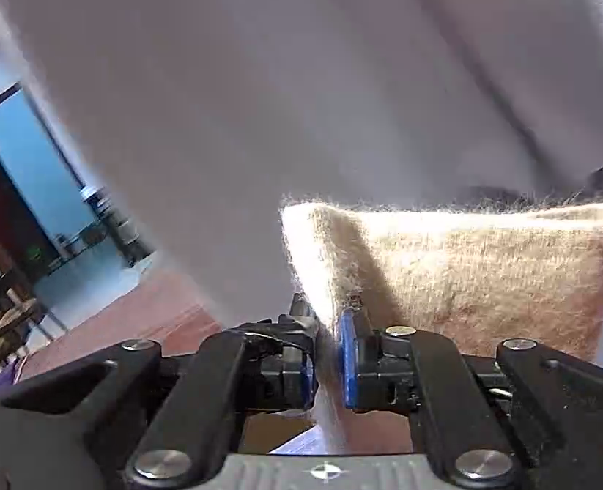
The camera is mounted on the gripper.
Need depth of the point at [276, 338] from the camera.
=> The depth is 109 mm.
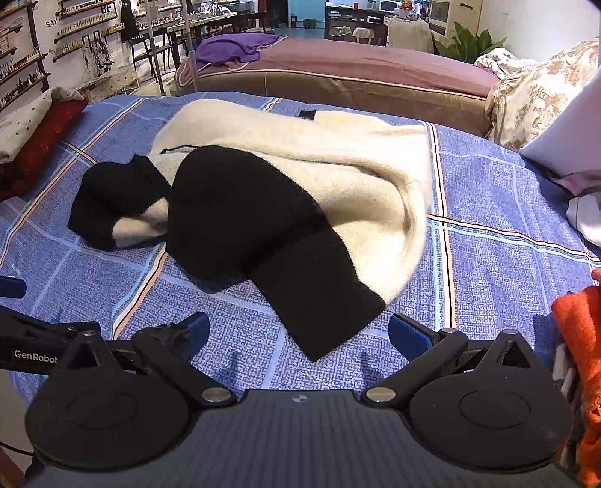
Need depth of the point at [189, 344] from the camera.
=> The depth is 102 mm.
